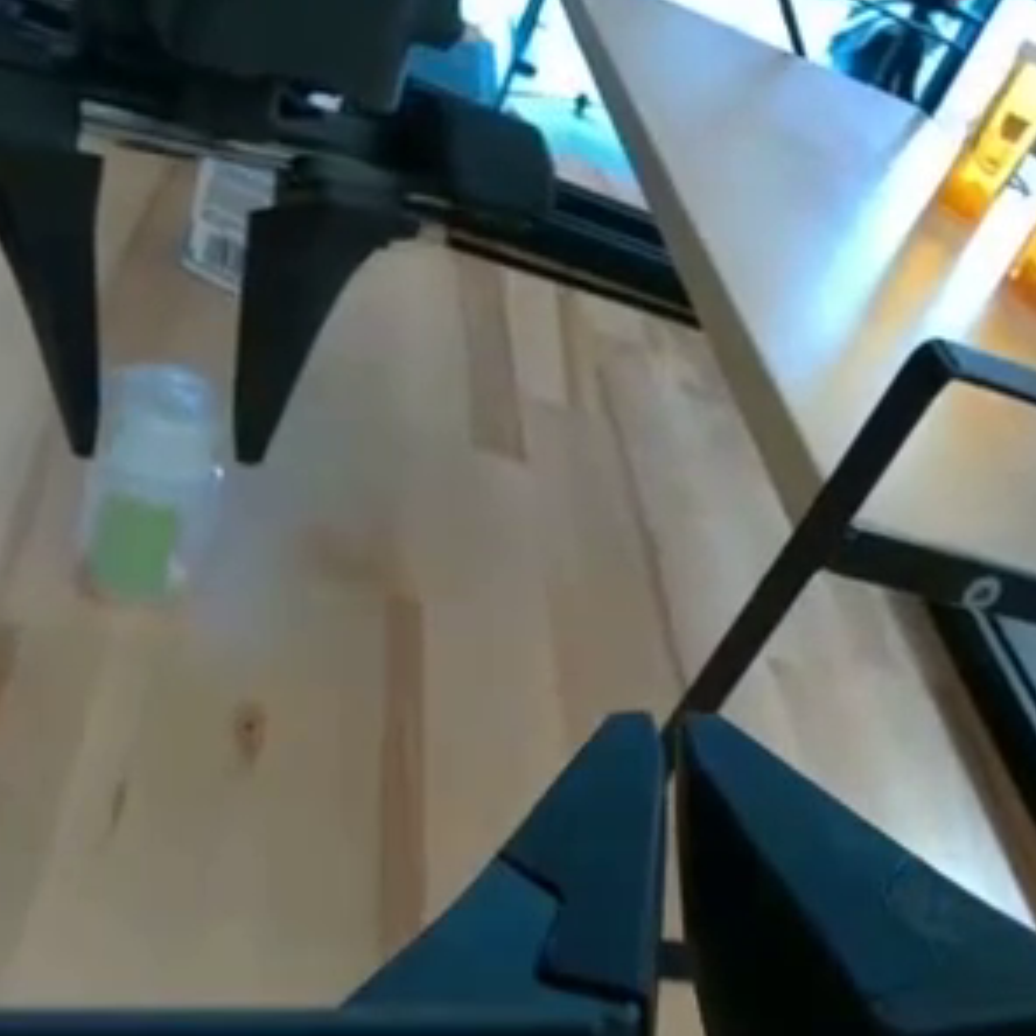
### I'm about to grab the smaller white bottle at 155,477. How wide is it (mm)?
Approximately 32 mm.

### real length of the smaller white bottle at 155,477 (mm)?
Approximately 67 mm.

